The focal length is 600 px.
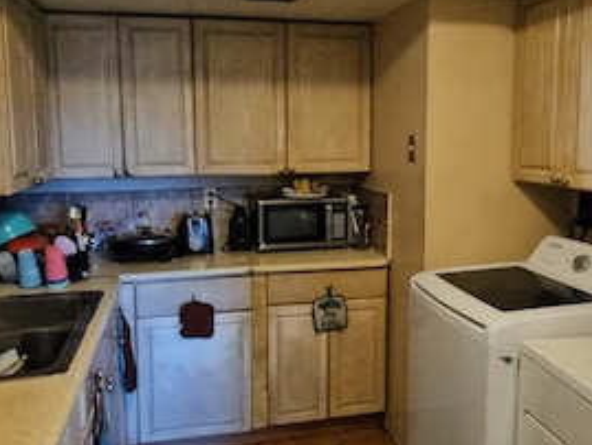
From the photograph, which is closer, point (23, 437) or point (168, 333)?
point (23, 437)

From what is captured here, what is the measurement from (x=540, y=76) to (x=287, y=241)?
1415 mm

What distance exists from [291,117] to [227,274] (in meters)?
0.86

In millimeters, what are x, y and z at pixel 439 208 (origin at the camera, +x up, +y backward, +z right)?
(60, -2440, 592)

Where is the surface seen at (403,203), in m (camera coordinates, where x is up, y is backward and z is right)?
(0.09, -2.67, 0.49)

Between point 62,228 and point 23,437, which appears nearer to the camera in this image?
point 23,437

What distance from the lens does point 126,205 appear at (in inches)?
124

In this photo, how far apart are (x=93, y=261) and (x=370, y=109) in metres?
1.58

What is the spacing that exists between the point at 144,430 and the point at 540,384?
1.80 metres

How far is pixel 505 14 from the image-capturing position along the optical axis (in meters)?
2.41

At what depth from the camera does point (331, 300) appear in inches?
110

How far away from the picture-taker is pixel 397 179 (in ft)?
9.00

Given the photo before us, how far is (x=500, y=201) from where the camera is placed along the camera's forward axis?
98.8 inches

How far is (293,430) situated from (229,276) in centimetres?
87

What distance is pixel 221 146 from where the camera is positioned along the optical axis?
2965mm

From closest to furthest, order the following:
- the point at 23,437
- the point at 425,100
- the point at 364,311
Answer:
the point at 23,437 < the point at 425,100 < the point at 364,311

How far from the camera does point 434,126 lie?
7.87 feet

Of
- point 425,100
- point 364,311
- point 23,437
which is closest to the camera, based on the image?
point 23,437

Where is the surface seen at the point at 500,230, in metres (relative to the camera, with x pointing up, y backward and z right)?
(-0.03, -2.52, 0.88)

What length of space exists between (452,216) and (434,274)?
0.99 ft

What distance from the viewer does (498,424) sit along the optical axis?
1788 millimetres

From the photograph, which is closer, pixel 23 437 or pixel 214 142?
pixel 23 437

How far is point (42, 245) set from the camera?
8.33ft
